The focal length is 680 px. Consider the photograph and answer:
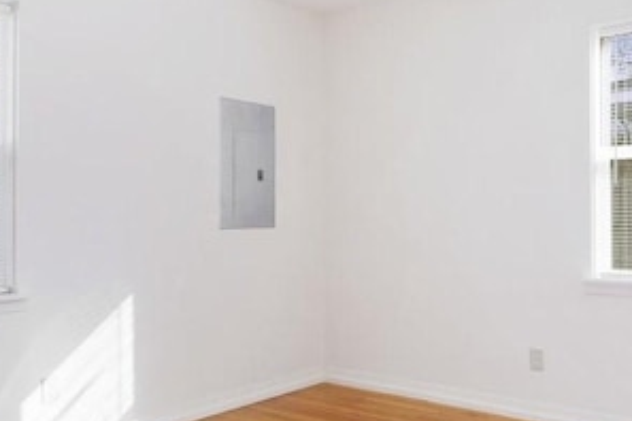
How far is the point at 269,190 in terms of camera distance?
182 inches

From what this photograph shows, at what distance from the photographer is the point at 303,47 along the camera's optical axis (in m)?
4.85

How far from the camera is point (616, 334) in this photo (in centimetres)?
345

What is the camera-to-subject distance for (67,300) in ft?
12.0

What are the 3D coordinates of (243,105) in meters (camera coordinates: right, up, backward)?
(-0.43, 0.67, -4.47)

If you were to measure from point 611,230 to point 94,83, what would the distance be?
9.35 ft

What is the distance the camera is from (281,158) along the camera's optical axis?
471cm

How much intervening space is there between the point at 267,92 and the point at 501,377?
7.74 feet

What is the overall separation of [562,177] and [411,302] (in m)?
1.34

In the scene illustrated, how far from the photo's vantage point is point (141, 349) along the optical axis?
3979mm

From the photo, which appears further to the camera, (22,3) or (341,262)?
(341,262)

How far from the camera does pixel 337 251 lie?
4.92 metres

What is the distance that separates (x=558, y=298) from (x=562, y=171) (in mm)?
721

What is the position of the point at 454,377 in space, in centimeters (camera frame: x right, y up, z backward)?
(87, -105, -420)

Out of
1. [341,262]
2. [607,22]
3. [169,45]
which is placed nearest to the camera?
[607,22]

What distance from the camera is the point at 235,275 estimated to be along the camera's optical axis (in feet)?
14.6

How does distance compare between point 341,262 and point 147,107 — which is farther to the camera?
point 341,262

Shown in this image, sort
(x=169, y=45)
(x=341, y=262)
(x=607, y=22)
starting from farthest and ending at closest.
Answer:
(x=341, y=262), (x=169, y=45), (x=607, y=22)

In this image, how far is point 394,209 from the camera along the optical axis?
454 cm

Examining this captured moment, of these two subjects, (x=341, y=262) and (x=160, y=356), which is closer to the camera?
(x=160, y=356)

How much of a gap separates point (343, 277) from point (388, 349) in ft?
2.03

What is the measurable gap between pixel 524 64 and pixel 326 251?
198 cm

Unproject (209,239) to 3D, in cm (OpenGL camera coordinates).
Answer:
(-62, -17, -430)
